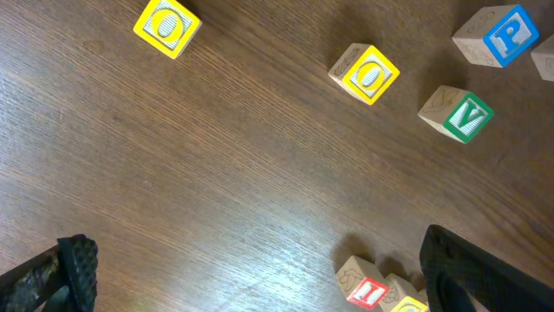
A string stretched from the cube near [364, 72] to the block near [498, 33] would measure 0.096 m.
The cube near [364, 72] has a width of 0.041 m.
